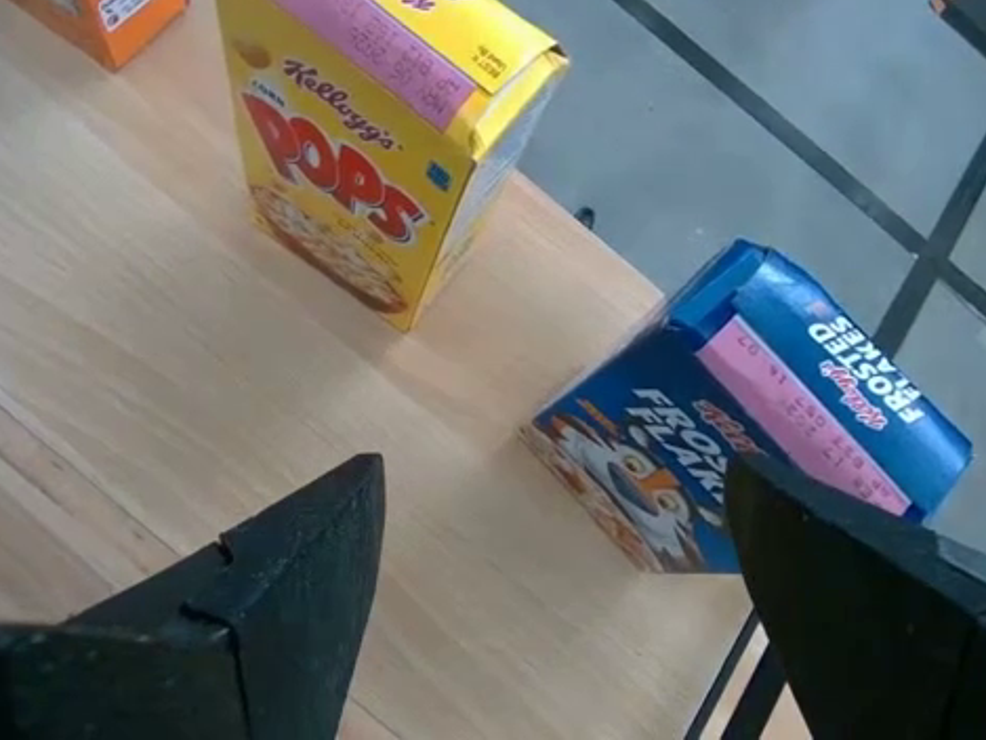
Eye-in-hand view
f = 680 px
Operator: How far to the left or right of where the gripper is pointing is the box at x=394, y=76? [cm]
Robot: Left by 3.3 cm.
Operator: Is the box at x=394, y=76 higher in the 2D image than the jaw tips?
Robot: Yes.
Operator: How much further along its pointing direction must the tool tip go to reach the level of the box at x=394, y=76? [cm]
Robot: 6.2 cm.
